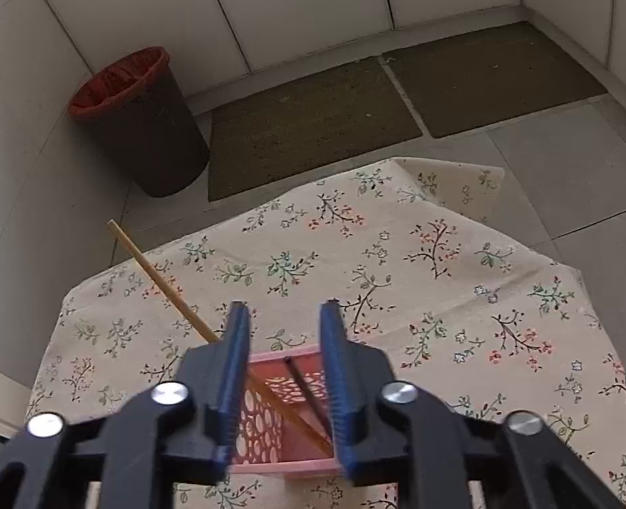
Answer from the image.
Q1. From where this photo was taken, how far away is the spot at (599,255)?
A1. Judging by eye, the spot at (599,255) is 0.575m from the camera.

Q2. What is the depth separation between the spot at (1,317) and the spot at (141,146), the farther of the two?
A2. The spot at (141,146) sits deeper in the scene than the spot at (1,317), by 0.303m.

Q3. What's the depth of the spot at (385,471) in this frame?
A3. The depth of the spot at (385,471) is 0.073m.

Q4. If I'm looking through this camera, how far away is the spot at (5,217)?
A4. The depth of the spot at (5,217) is 0.579m.

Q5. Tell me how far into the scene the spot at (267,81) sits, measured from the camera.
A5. The estimated depth of the spot at (267,81) from the camera is 1.066m.

